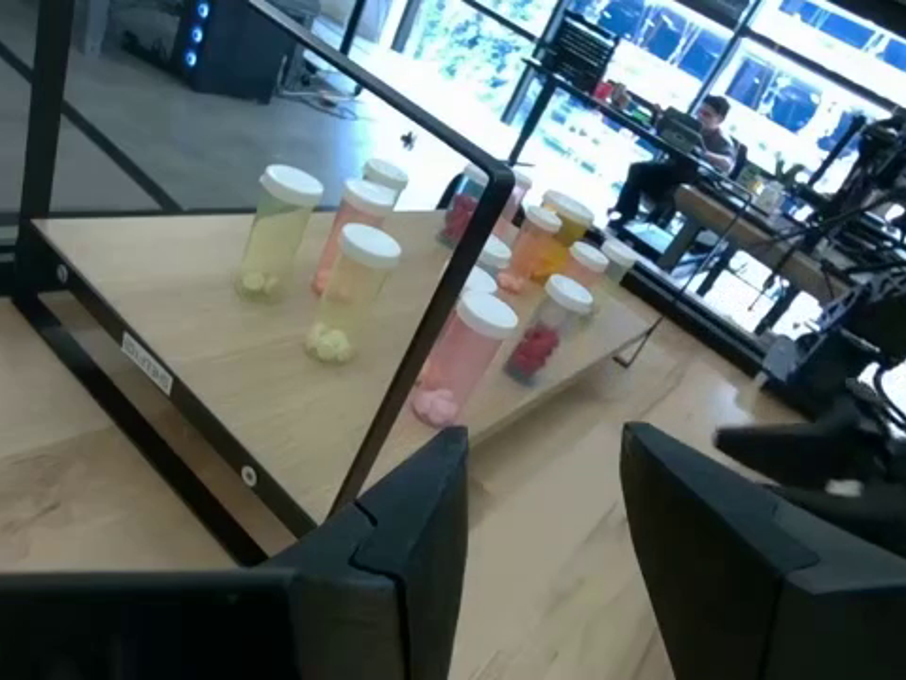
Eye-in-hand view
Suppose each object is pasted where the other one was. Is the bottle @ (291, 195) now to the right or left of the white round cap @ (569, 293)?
Right.
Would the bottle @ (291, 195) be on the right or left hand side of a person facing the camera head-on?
Right.
